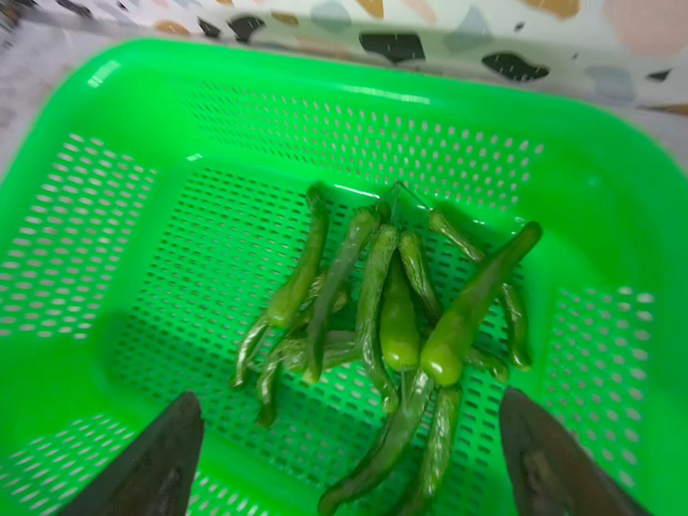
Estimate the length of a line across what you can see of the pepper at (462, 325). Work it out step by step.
True span ≈ 9.0 cm
Opposite edges: (432, 378), (514, 236)
Apparent span = sqrt((514 - 432)^2 + (378 - 236)^2) = 164 px
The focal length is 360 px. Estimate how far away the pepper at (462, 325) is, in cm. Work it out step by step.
Distance = focal length * true span / apparent span = 360 * 9.0 / 164 = 19.8 cm
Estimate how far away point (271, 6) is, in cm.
31.2
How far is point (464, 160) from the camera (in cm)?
20.7
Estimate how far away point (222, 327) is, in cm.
26.8
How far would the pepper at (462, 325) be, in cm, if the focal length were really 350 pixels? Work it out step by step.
Distance = focal length * true span / apparent span = 350 * 9.0 / 164 = 19.2 cm
